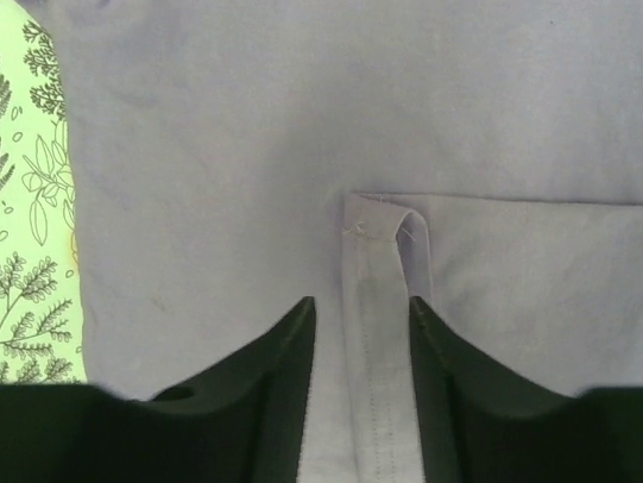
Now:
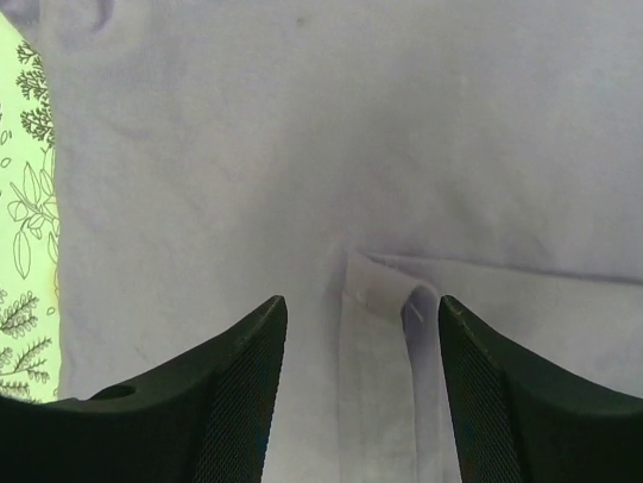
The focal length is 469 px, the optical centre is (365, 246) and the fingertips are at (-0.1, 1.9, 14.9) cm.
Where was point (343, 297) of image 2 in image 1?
[343, 232]
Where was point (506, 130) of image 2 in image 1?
[475, 78]
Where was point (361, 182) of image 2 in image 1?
[352, 131]
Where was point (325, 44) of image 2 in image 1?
[312, 10]
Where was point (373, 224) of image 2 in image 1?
[366, 165]
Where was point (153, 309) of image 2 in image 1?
[168, 262]
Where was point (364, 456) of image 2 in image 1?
[370, 375]
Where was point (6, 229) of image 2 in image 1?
[21, 199]
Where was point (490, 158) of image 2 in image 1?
[462, 103]
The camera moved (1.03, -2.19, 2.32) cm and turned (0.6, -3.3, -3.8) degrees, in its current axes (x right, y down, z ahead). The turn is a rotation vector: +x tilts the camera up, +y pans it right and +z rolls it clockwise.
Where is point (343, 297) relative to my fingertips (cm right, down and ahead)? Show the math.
In image 1: (343, 232)
Lens distortion: small
Corrected for the turn = (343, 232) rotated by (-0.6, 3.3, 3.8) degrees = (371, 236)
Shift in y = 236 - 297 = -61 px
Pixels from centre = 236 - 246 = -10 px
Depth = (focal length * move down - pixels from centre * move ahead) / shift = (469 * (-2.19) - (-10) * 2.32) / (-61) = (-1027.11 - (-23.2)) / (-61) = -1003.91 / (-61) = 16.5 cm
Right of the camera = (x - centre x) * depth / focal length = (343 - 365) * 16.5 / 469 = -0.8 cm
Down from the camera = (y - centre y) * depth / focal length = (297 - 246) * 16.5 / 469 = 1.8 cm
Offset = (right, down, depth) - fingertips = (-0.8, 1.8, 16.5) - (-0.1, 1.9, 14.9) = (-0.7, -0.1, 1.6) cm
Would the fingertips close on that exact spot? maybe
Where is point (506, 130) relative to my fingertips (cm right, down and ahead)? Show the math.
In image 1: (475, 78)
Lens distortion: small
Corrected for the turn = (475, 78) rotated by (-0.6, 3.3, 3.8) degrees = (514, 90)
Shift in y = 90 - 130 = -40 px
Pixels from centre = 90 - 246 = -156 px
Depth = (focal length * move down - pixels from centre * move ahead) / shift = (469 * (-2.19) - (-156) * 2.32) / (-40) = (-1027.11 - (-361.92)) / (-40) = -665.19 / (-40) = 16.6 cm
Right of the camera = (x - centre x) * depth / focal length = (506 - 365) * 16.6 / 469 = 5.0 cm
Down from the camera = (y - centre y) * depth / focal length = (130 - 246) * 16.6 / 469 = -4.1 cm
Offset = (right, down, depth) - fingertips = (5.0, -4.1, 16.6) - (-0.1, 1.9, 14.9) = (5.1, -6.0, 1.7) cm
Would the fingertips close on that exact spot? no
